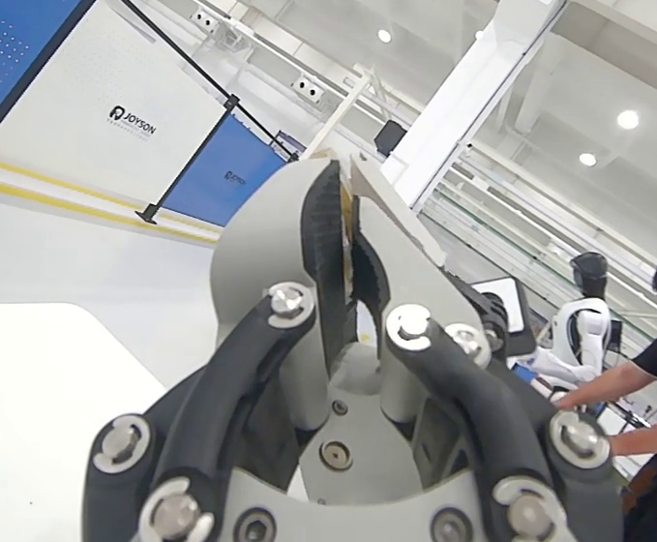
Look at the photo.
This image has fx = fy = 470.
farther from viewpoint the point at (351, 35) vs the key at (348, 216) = point at (351, 35)
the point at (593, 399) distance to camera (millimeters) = 1671
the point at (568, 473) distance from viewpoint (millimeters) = 83
